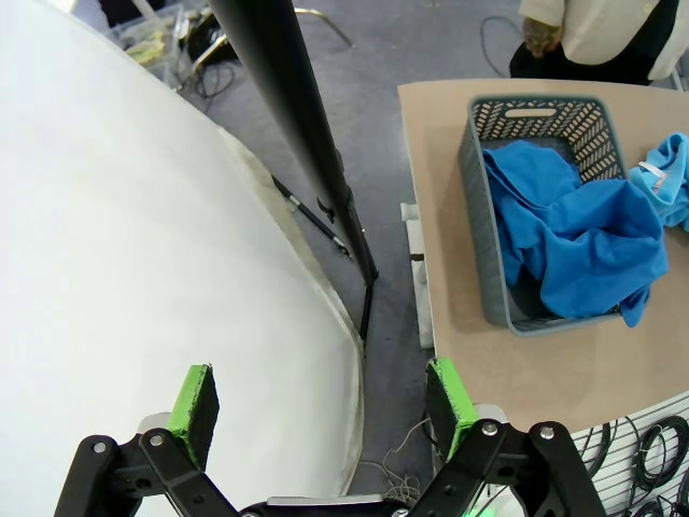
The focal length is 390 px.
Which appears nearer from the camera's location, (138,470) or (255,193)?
(138,470)

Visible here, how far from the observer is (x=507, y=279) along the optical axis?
0.49 metres

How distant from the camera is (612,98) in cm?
56.4

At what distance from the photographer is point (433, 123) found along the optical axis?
581 millimetres

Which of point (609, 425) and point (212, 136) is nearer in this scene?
point (609, 425)

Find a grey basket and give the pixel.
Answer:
[479,238]

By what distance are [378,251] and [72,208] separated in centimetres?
120.5

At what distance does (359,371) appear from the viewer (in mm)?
1326

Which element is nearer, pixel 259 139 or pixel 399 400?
pixel 399 400

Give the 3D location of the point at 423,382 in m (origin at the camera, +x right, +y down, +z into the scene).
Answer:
(0.298, 0.455, 1.385)

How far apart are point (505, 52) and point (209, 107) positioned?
1379 mm

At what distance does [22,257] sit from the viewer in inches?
9.16

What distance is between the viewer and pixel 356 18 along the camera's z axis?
159.3 cm

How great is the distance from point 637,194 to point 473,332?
30.0 cm

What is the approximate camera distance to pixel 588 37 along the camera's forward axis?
596mm

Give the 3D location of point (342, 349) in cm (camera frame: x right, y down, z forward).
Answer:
(-0.1, 26.3, 113.7)

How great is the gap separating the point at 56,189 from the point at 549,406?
0.70 meters

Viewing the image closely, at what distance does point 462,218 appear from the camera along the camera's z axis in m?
0.56
